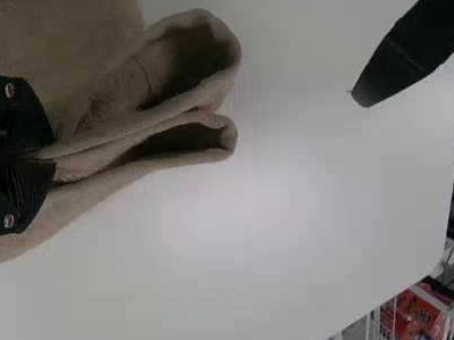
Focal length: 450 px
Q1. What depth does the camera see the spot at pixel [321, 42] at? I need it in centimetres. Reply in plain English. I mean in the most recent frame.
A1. Somewhere near 45.0 cm.

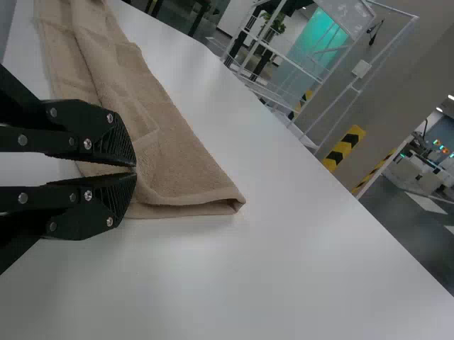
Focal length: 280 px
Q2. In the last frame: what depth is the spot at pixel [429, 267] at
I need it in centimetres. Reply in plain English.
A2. It's about 305.6 cm away.

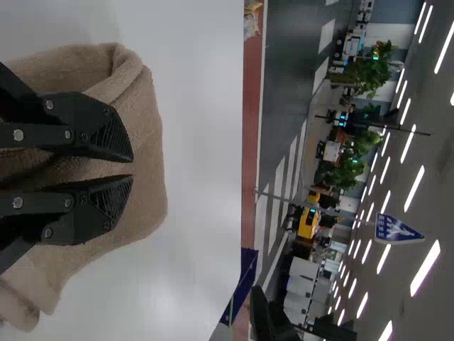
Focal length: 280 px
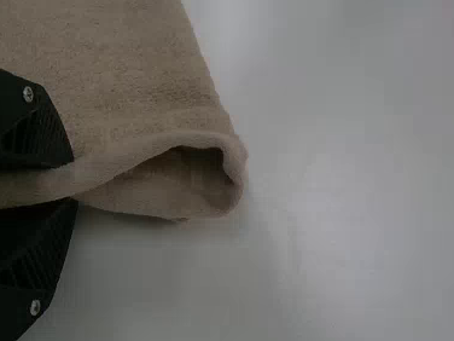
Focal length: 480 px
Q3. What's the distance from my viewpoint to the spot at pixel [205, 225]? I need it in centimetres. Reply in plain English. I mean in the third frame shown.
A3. About 58.2 cm.

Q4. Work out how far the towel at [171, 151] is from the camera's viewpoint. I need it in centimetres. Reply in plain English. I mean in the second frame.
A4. About 31.9 cm from the camera.

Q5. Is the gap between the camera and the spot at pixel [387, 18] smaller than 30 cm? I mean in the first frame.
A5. No.

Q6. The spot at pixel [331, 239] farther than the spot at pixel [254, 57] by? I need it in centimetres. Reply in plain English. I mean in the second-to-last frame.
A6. Roughly 692.7 cm.

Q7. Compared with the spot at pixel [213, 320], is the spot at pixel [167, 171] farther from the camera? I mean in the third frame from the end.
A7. Yes.

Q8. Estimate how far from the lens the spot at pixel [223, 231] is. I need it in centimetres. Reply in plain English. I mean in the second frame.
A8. Maybe 27.8 cm.

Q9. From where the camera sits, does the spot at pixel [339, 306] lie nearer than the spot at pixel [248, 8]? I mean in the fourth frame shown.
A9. Yes.

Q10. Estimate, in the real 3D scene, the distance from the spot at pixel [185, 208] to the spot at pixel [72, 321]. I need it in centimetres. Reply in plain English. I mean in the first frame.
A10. 14.9 cm or so.

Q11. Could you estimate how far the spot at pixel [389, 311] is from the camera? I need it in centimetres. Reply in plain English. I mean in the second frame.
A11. Maybe 32.3 cm.

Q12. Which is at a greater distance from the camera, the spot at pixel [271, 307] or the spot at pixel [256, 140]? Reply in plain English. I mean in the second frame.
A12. The spot at pixel [256, 140] is further.

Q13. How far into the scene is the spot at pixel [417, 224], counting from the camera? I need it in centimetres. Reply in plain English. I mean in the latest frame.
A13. Maybe 23.6 cm.

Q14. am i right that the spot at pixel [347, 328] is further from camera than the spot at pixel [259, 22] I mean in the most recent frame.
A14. No.

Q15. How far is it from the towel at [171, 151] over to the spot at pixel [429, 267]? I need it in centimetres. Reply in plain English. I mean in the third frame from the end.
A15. About 373.1 cm, straight-line.

